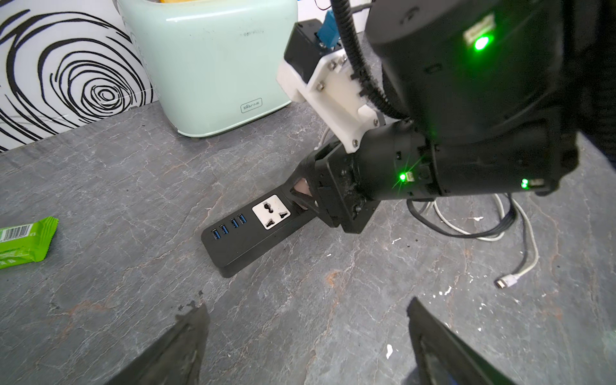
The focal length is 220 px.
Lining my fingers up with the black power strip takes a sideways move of 75 millimetres to the left.
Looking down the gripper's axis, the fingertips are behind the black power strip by 124 millimetres.
